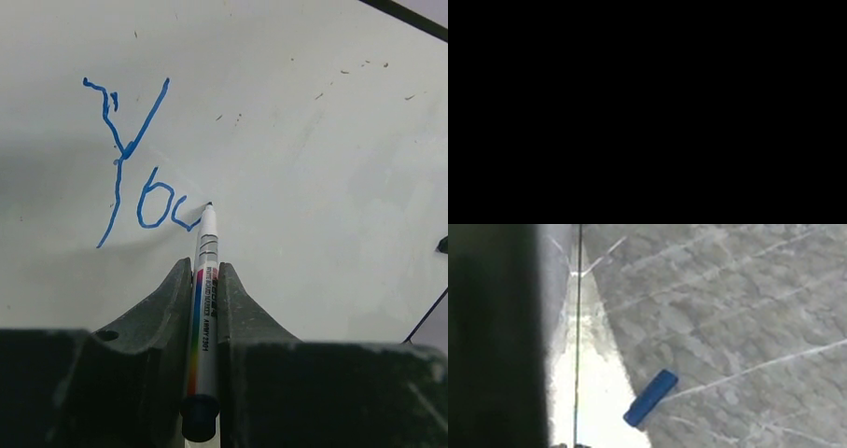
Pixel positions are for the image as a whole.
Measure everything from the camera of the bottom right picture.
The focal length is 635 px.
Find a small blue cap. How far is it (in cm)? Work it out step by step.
Location: (651, 398)
Edge pixels: (626, 422), (672, 374)
Apparent size = √((672 - 626)² + (422 - 374)²) = 66 px
Actual size ≈ 4.1 cm
Depth = focal length × actual size / apparent size = 635 × 4.1 / 66 = 39.4 cm
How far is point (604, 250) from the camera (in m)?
0.459
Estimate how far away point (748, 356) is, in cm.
37.1
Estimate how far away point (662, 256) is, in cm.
42.8
